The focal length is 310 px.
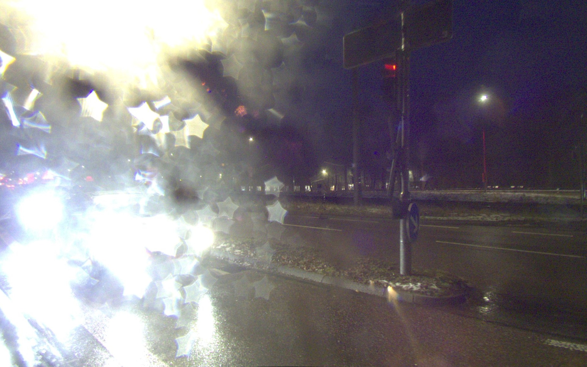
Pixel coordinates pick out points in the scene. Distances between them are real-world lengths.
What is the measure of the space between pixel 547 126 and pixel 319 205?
3794 cm

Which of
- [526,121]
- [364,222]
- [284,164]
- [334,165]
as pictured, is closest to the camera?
[364,222]

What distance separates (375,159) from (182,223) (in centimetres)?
5998

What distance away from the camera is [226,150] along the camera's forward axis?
74.2m

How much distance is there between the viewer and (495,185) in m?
44.2

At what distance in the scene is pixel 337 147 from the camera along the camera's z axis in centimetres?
5431

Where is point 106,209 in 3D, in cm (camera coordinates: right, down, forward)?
(-438, 62, 732)

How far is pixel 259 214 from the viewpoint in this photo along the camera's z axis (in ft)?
55.9

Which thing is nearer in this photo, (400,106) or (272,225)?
(400,106)

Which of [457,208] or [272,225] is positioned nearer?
[272,225]

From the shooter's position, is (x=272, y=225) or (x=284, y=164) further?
(x=284, y=164)

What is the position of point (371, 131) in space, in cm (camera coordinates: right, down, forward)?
(1431, -857, 5312)

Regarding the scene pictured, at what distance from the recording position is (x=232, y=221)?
1406 centimetres

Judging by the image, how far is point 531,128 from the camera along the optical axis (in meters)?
38.1

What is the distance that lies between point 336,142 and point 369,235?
56.8 meters

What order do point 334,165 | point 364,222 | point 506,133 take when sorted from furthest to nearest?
point 334,165
point 506,133
point 364,222

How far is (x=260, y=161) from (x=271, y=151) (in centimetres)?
408

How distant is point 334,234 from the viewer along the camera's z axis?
9.65m

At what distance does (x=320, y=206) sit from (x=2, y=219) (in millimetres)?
17026

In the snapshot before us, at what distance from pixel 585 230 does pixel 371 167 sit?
44.4m

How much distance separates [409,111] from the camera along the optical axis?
4495 mm

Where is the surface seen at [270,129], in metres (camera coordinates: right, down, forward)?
(-3.88, -11.03, 65.39)

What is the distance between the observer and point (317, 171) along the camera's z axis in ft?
205
